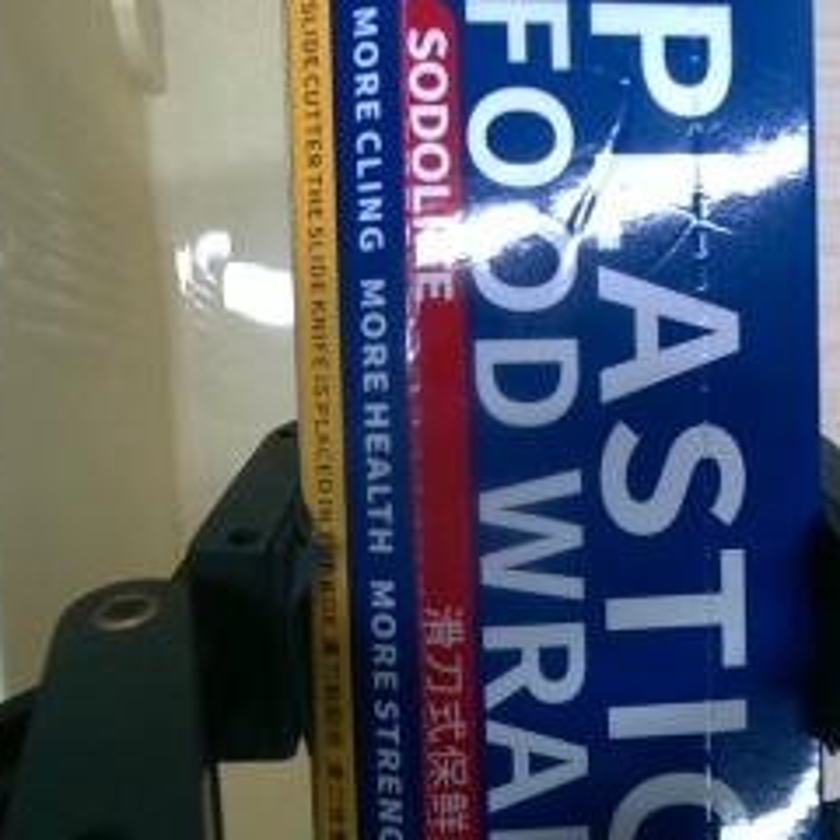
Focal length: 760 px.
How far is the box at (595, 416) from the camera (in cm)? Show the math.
Actual size ≈ 5.5 cm
Endpoints: (303, 423), (817, 412)
Apparent size = √((817 − 303)² + (423 − 412)²) = 514 px
Distance from the camera = focal length × actual size ÷ apparent size = 760 × 5.5 ÷ 514 = 8.1 cm
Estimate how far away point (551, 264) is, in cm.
7.9
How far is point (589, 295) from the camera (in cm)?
8.0
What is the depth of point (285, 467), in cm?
8.7
